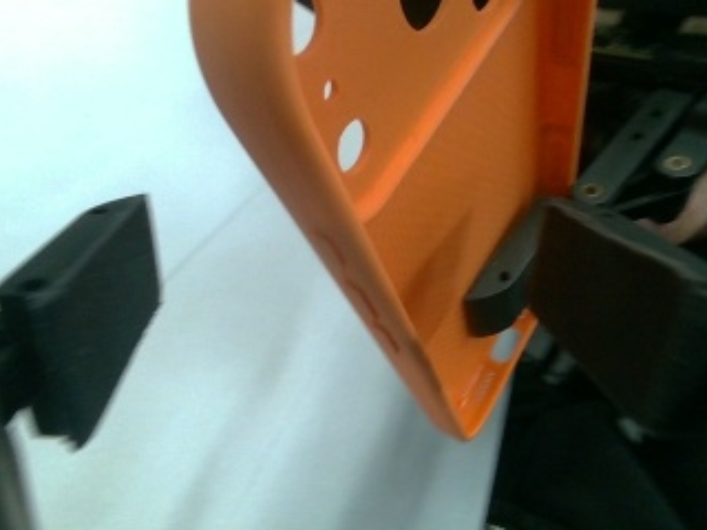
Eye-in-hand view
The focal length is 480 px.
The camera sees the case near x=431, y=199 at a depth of 9.9cm.
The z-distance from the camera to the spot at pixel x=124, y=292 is 8.4cm.
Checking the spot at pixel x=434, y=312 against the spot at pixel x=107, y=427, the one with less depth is the spot at pixel x=434, y=312.
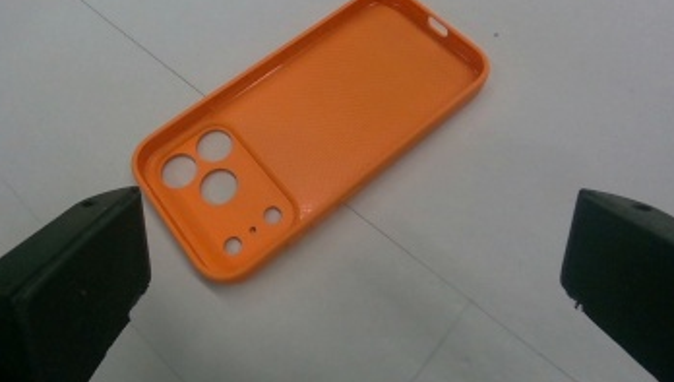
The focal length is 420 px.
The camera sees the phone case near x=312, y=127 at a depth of 19.0cm.
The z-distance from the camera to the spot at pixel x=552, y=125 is 18.8cm.
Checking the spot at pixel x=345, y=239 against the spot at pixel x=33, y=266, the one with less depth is the spot at pixel x=33, y=266.
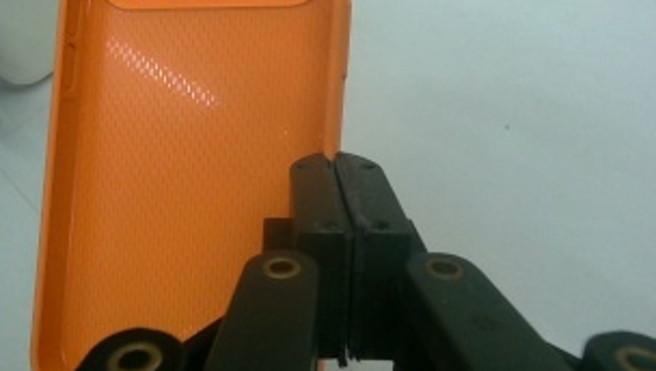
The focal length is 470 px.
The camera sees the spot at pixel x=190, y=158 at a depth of 14.6cm.
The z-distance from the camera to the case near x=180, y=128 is 14.8cm.
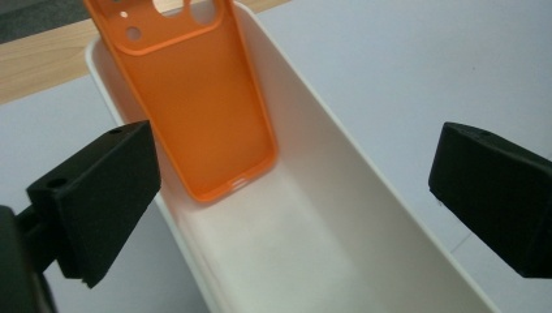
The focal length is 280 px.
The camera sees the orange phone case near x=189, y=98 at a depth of 17.9cm.
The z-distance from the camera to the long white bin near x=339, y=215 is 19.5cm.
